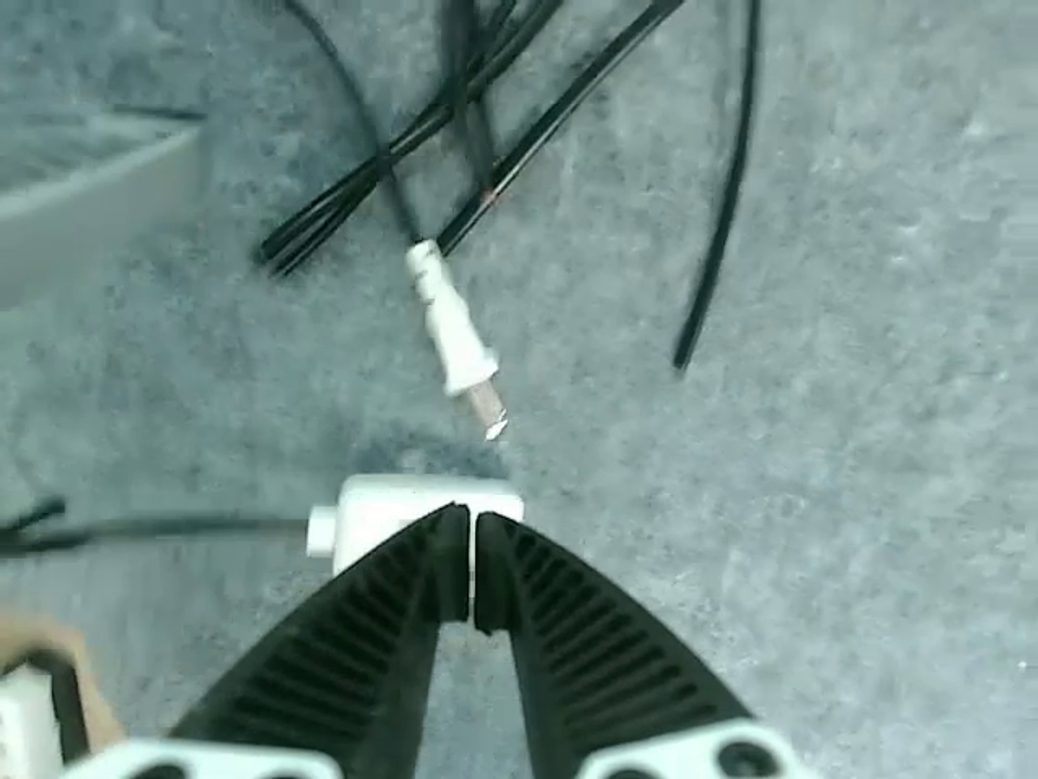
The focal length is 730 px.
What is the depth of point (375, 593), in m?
0.099
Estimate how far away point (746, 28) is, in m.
0.198
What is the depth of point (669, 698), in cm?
8.3
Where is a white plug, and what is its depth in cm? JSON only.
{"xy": [471, 364], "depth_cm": 21.0}
